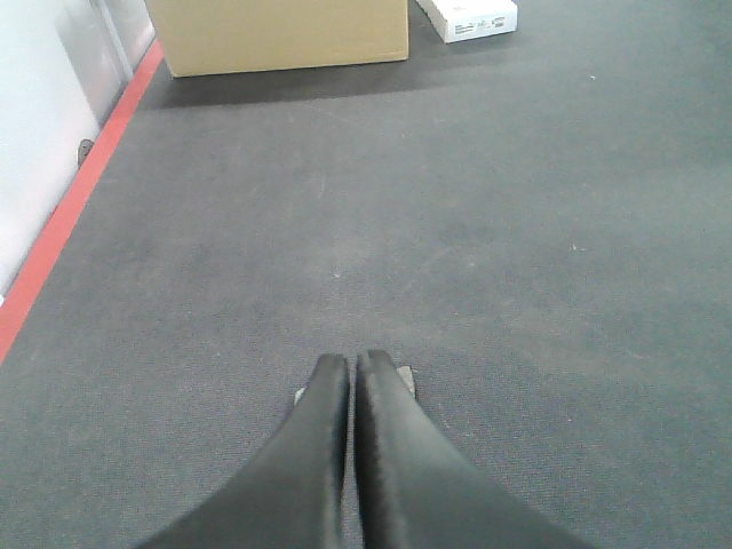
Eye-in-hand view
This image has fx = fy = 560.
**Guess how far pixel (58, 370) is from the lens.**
581 mm

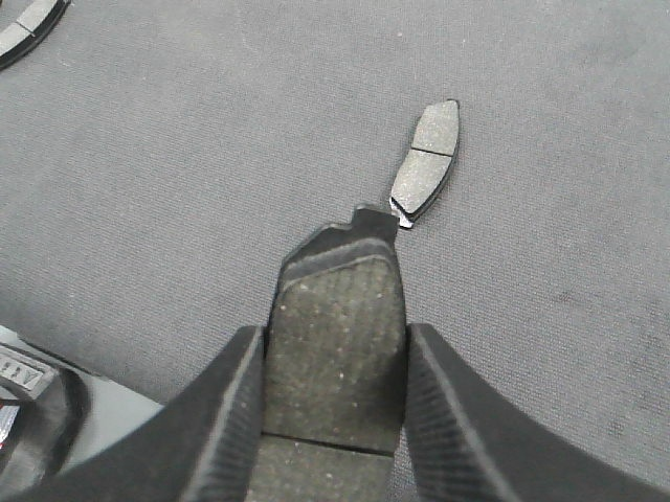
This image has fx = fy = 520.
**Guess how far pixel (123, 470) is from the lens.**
65 mm

